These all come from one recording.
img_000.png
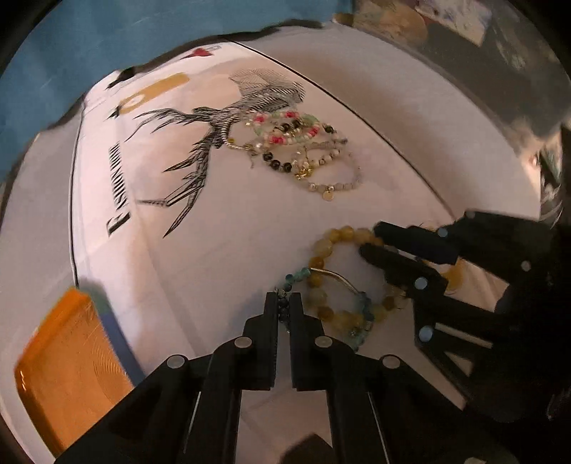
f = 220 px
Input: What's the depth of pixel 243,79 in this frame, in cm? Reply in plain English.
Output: Maybe 22.0 cm.
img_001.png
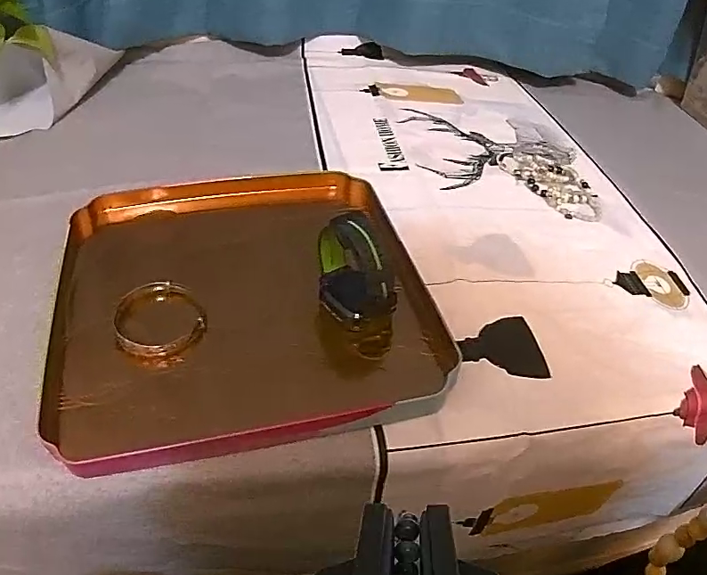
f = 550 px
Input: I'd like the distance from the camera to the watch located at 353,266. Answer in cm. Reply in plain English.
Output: That's 33.0 cm.
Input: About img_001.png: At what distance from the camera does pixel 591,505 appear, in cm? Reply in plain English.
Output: The camera is 37.5 cm from pixel 591,505.
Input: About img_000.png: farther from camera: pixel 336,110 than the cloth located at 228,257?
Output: yes
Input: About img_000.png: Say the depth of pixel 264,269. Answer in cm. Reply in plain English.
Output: I'd estimate 13.8 cm.
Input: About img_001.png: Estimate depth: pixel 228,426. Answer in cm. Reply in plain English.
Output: Roughly 29.4 cm from the viewpoint.
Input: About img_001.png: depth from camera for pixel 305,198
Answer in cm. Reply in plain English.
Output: The camera is 47.0 cm from pixel 305,198.
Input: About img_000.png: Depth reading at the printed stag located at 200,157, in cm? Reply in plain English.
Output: 17.0 cm or so.
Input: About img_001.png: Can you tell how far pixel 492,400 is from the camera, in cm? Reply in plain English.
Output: About 32.0 cm.
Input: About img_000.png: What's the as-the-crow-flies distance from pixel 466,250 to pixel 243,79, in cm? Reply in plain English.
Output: Estimated: 29.2 cm.
